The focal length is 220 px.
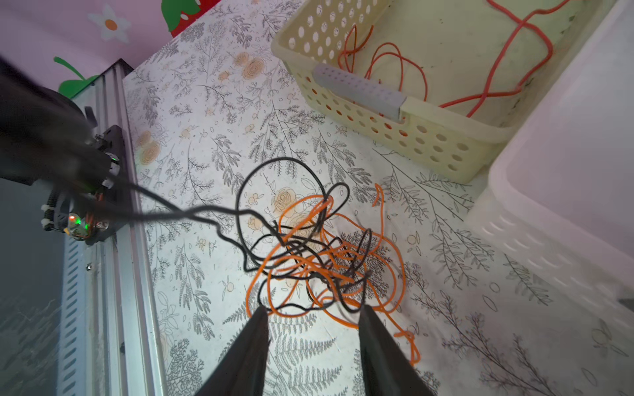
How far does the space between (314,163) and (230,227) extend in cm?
11.7

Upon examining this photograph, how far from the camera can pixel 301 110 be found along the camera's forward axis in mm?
283

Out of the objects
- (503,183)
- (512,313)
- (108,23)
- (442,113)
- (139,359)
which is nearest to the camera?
(503,183)

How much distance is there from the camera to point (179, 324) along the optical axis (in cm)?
22.8

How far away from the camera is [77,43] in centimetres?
45.0

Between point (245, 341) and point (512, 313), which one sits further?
point (512, 313)

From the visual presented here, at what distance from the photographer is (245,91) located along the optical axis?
13.02 inches

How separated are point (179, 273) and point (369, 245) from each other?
21.1 cm

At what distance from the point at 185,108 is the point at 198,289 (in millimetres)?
272

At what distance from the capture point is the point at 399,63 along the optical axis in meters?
0.258

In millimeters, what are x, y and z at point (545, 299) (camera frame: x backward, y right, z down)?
(-152, 159, 69)

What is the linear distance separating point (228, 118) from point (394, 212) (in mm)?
256

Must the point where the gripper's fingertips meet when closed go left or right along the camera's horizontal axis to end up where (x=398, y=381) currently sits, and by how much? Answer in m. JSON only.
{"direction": "right", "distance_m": 0.024}

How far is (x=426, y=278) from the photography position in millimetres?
178

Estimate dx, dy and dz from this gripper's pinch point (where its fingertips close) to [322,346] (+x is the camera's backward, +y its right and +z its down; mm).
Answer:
(-88, 8, 68)

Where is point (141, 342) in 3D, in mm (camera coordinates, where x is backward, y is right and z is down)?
(-234, -181, 148)

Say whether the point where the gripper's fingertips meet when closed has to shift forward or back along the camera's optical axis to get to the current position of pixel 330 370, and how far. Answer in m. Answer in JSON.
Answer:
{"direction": "forward", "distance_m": 0.081}

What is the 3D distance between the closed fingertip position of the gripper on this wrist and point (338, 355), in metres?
0.112

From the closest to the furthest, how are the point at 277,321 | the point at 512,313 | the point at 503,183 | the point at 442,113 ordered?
the point at 503,183 < the point at 442,113 < the point at 512,313 < the point at 277,321

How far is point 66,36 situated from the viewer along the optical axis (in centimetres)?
43.8

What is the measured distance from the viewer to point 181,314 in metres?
0.232

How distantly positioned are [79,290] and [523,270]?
47.2 cm

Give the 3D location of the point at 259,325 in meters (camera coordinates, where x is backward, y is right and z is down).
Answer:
(-0.082, -0.020, 0.046)

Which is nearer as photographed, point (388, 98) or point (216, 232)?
point (388, 98)

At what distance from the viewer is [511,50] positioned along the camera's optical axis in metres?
0.222

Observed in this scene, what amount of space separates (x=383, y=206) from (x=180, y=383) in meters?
0.245

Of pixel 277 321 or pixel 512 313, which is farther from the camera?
pixel 277 321
